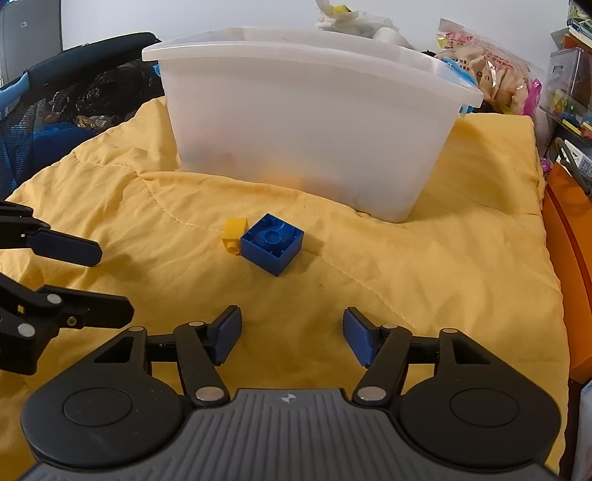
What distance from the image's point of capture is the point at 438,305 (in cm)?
16.2

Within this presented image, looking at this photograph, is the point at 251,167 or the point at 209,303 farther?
the point at 251,167

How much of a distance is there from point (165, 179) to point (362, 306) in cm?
19.6

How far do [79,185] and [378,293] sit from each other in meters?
0.301

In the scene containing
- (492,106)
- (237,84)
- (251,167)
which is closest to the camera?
(237,84)

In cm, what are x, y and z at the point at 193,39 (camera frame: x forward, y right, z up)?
(20.0, -9.7, 20.7)

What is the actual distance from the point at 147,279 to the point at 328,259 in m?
0.124

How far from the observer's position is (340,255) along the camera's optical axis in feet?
0.619

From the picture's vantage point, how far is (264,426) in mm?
46

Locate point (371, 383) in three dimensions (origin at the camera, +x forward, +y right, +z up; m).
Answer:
(0.060, 0.020, -0.033)

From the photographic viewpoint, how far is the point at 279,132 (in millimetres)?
194

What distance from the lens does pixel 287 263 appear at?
178 millimetres

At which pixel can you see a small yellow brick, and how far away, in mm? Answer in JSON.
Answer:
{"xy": [234, 233], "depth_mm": 179}

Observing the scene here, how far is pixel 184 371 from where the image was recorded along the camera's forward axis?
6.5 cm

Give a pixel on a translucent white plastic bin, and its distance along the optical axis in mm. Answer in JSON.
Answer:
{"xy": [307, 122], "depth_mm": 181}

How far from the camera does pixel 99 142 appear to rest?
283mm

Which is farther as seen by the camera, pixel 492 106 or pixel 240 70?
pixel 492 106

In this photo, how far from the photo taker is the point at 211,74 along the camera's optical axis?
0.166 meters

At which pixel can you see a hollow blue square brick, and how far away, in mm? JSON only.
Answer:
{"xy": [273, 245], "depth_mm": 170}

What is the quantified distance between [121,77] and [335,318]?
1073 millimetres
